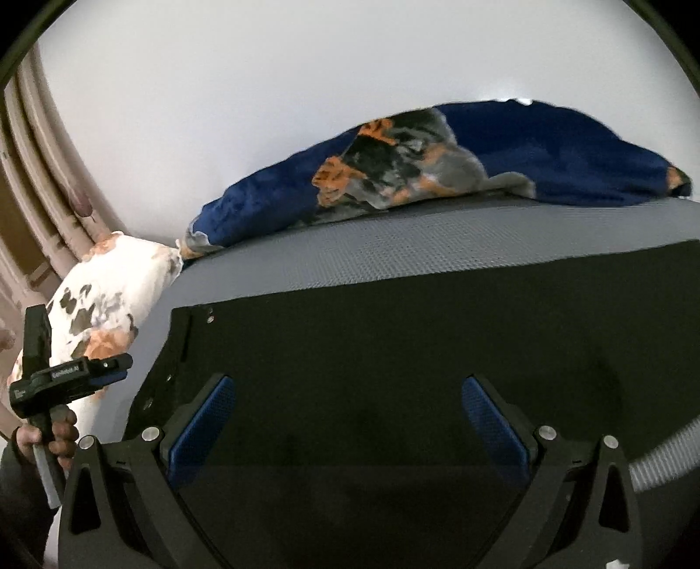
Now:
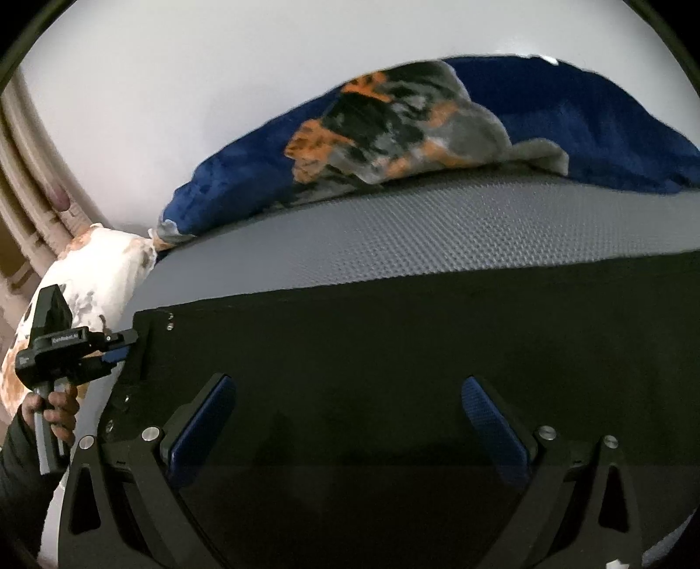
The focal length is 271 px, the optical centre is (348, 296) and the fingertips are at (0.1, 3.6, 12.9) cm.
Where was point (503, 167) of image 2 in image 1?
[484, 194]
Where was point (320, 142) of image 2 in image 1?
[340, 174]
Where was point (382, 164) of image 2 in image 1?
[389, 194]
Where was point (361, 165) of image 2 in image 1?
[372, 194]
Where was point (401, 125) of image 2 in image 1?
[403, 163]
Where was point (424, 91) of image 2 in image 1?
[421, 136]
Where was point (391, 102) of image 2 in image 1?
[396, 145]
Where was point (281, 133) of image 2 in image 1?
[307, 165]
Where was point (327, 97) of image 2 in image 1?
[344, 138]
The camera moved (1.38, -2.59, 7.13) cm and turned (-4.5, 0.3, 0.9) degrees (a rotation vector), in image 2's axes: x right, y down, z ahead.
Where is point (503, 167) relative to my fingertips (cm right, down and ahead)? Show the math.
Same point in image 1: (484, 194)
Lens distortion: too large to triangulate
Depth by eye: about 21.6 cm
Right of the camera: about 15.5 cm
Down from the camera: about -12.9 cm
Offset = (right, down, depth) - fingertips = (15.5, -12.9, 21.6) - (0.1, 3.6, 12.9) = (15.4, -16.5, 8.7) cm
Between the fingers? no
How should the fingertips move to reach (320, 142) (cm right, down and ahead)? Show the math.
Same point in image 1: (340, 174)
Lens distortion: too large to triangulate
Depth by eye: about 24.2 cm
Right of the camera: about -2.9 cm
Down from the camera: about -15.7 cm
Offset = (right, down, depth) - fingertips = (-2.9, -15.7, 24.2) - (0.1, 3.6, 12.9) = (-3.0, -19.3, 11.3) cm
Between the fingers? no
